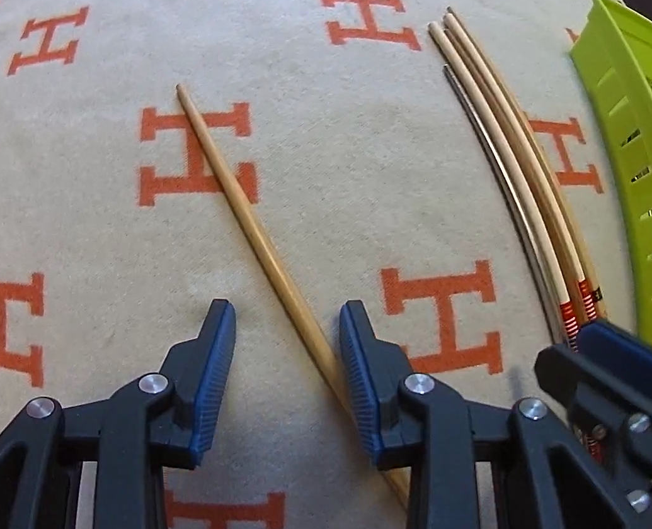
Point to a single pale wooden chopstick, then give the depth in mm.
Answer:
(242, 212), 136 mm

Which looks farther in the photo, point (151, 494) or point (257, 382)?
point (257, 382)

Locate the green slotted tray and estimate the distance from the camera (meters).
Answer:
(614, 112), 0.159 meters

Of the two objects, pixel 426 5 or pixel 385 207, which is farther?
pixel 426 5

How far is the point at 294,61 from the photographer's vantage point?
0.506 ft

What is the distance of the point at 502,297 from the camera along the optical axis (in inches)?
5.69

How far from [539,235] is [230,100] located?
143mm

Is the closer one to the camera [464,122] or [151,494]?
[151,494]

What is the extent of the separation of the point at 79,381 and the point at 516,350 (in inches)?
6.55

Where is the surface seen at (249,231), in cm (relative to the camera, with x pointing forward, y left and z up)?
(13.5, 2.7, 1.1)

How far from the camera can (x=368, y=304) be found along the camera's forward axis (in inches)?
5.40

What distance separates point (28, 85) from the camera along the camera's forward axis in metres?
0.135

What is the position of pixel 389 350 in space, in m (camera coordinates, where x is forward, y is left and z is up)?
(0.101, -0.017, -0.023)

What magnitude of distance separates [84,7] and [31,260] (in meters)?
0.145

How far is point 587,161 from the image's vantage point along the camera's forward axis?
0.547 feet

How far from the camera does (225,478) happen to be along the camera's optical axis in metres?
0.118

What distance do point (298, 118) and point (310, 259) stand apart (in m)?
0.058

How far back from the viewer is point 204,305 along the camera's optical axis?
0.425ft

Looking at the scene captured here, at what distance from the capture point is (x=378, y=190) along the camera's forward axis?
0.480ft
